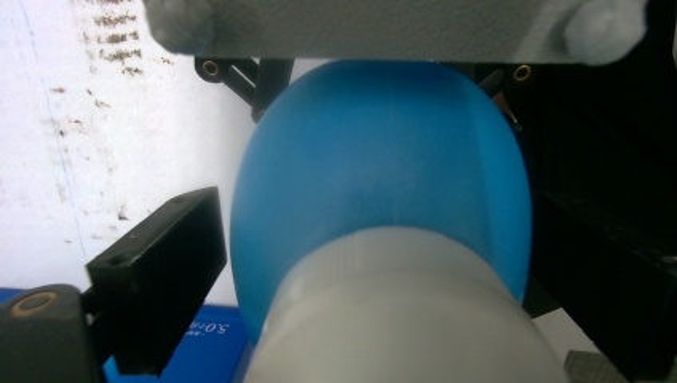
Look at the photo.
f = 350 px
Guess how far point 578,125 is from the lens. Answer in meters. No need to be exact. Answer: That's 0.37 meters.
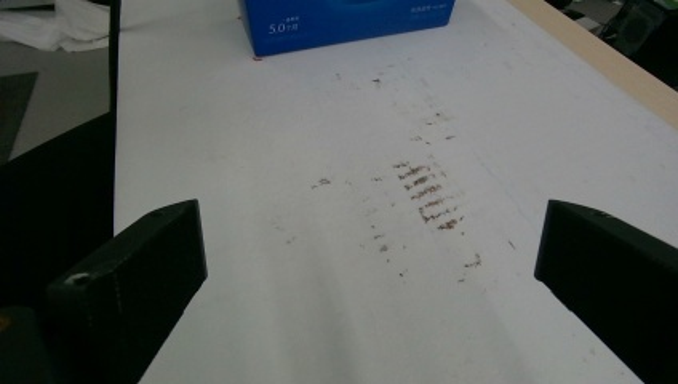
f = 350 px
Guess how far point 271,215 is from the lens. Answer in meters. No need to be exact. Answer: That's 0.27 meters.
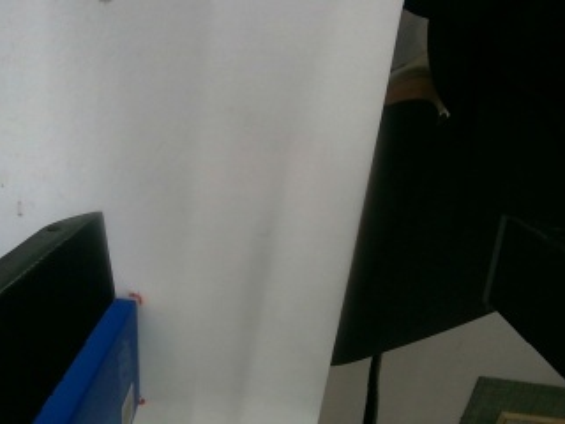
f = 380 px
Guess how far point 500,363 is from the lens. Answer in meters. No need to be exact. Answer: That's 1.11 meters.
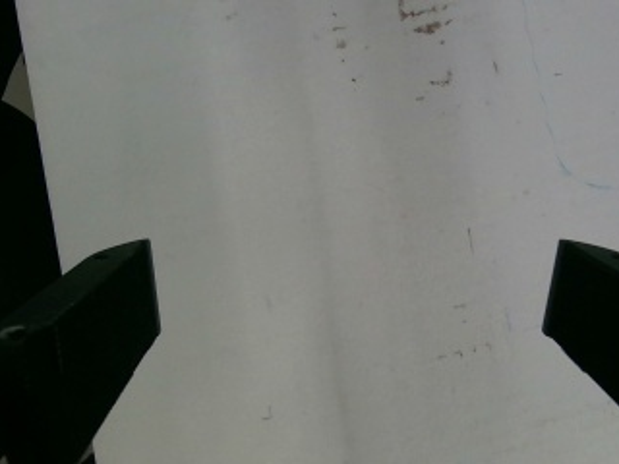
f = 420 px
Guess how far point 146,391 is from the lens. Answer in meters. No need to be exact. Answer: That's 0.24 meters.
